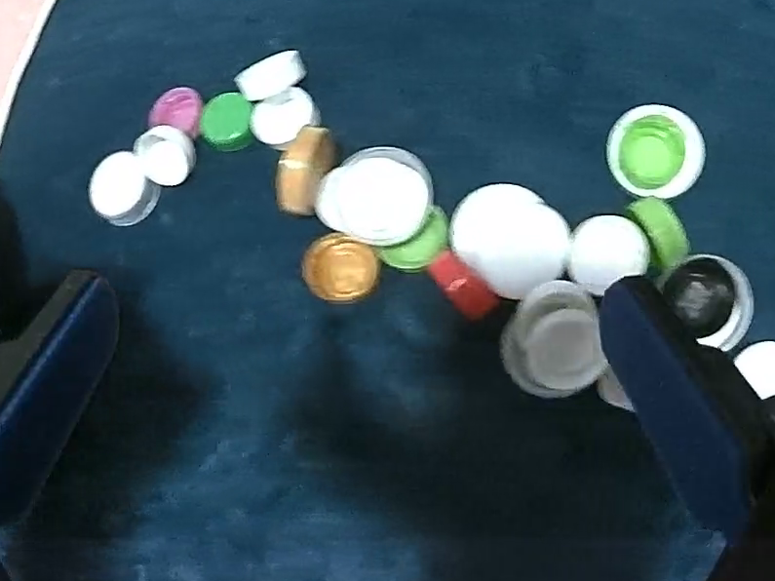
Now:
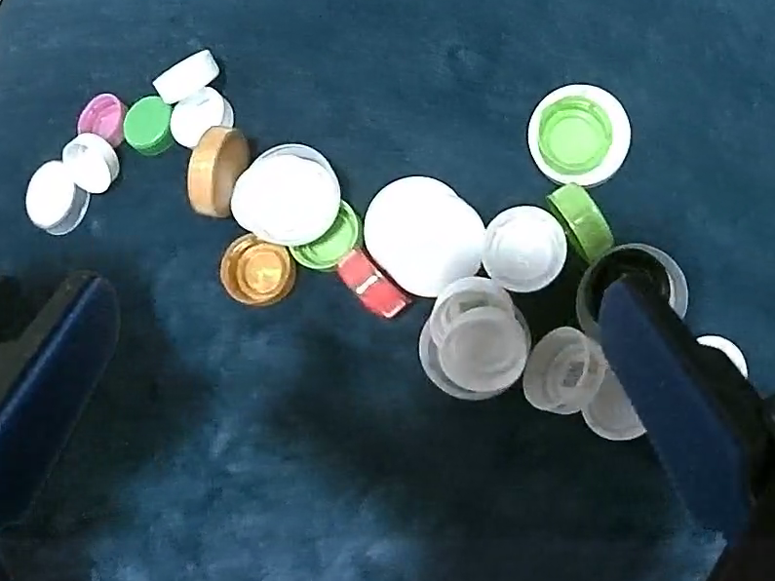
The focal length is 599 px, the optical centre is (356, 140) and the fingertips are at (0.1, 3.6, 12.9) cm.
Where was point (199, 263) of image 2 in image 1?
[279, 260]
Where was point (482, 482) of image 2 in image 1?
[550, 479]
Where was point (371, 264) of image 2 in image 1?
[460, 266]
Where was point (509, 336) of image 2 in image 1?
[590, 338]
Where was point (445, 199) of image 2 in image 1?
[533, 206]
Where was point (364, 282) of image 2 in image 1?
[453, 283]
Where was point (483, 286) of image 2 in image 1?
[567, 289]
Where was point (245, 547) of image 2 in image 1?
[310, 545]
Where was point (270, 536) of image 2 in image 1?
[338, 534]
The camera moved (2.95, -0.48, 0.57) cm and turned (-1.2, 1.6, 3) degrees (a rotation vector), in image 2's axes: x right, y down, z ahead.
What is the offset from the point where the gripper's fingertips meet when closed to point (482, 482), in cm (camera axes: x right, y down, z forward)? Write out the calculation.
Same point in image 1: (550, 479)
Lens distortion: too large to triangulate
Depth ≈ 18.6 cm
Right of the camera ≈ 4.5 cm
Down from the camera ≈ 12.2 cm
Offset = (right, down, depth) - fingertips = (4.5, 12.2, 18.6) - (0.1, 3.6, 12.9) = (4.4, 8.6, 5.7) cm
Between the fingers? no
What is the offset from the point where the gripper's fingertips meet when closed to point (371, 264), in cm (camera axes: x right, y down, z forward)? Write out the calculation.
Same point in image 1: (460, 266)
Lens distortion: small
Without the rotation = (460, 266) rotated by (1.2, -1.6, -3) degrees = (449, 247)
Parallax in x = 449 - 371 = 78 px
Pixels from centre = 449 - 356 = 93 px
Depth = (focal length * move right - pixels from centre * move ahead) / parallax = (599 * 2.95 - 93 * 0.57) / 78 = (1767.05 - 53.01) / 78 = 1714.04 / 78 = 22.0 cm
Right of the camera = (x - centre x) * depth / focal length = (371 - 356) * 22.0 / 599 = 0.6 cm
Down from the camera = (y - centre y) * depth / focal length = (264 - 140) * 22.0 / 599 = 4.6 cm
Offset = (right, down, depth) - fingertips = (0.6, 4.6, 22.0) - (0.1, 3.6, 12.9) = (0.5, 1.0, 9.1) cm
Between the fingers? no
